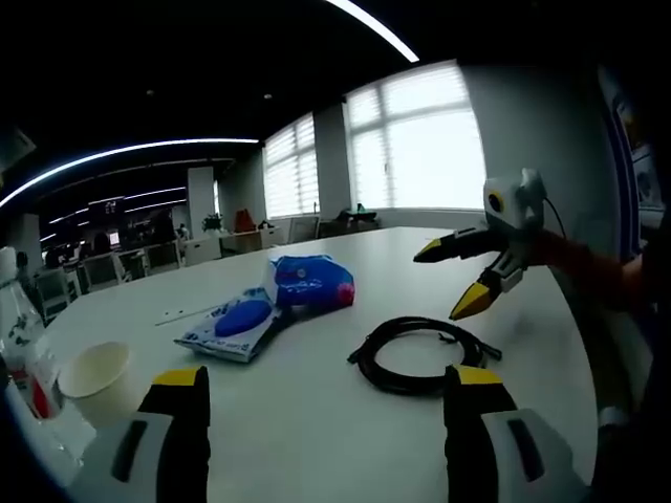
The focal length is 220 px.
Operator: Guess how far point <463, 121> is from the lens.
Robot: Close to 1506 mm.
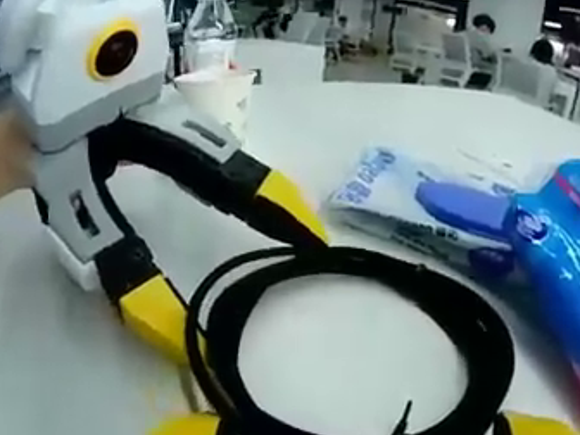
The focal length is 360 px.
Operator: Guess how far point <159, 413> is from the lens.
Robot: Close to 126 mm.
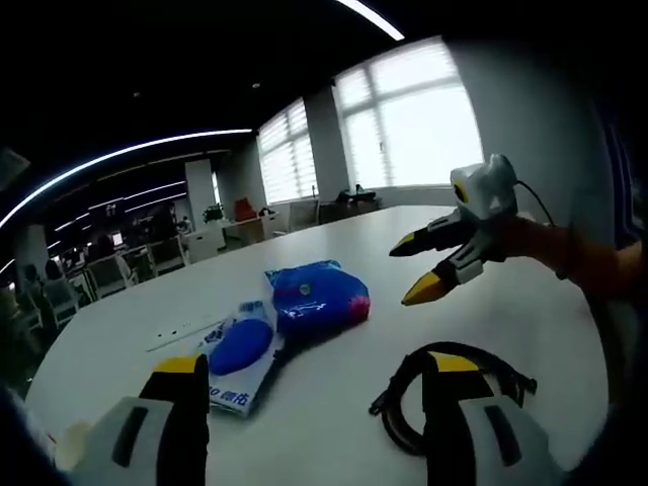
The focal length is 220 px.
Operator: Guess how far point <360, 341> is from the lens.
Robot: Close to 254 mm.
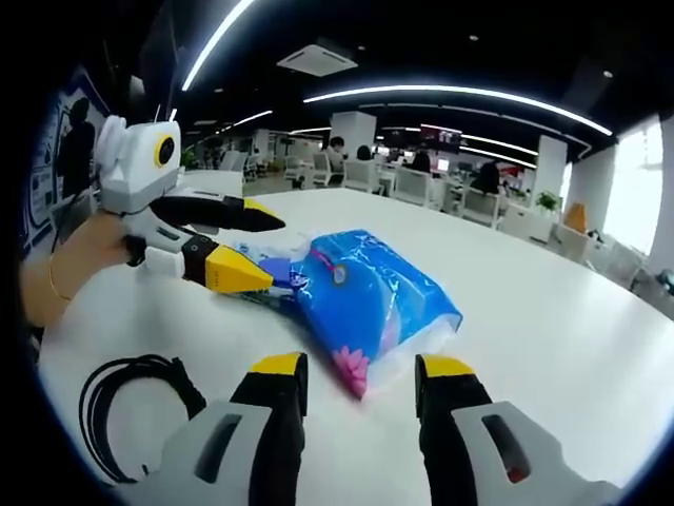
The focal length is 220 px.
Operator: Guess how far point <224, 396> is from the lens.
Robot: Close to 123 mm.
